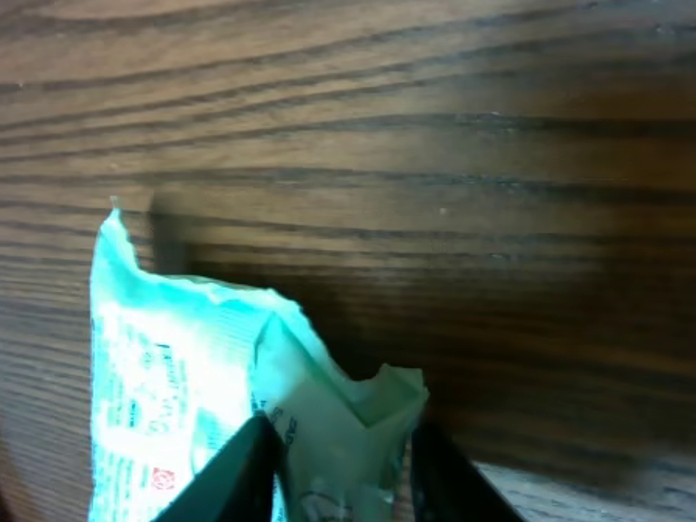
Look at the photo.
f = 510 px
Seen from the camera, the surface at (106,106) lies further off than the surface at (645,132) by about 4.1 cm.
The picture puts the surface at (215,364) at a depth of 9.1 cm.
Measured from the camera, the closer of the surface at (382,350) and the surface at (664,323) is the surface at (664,323).
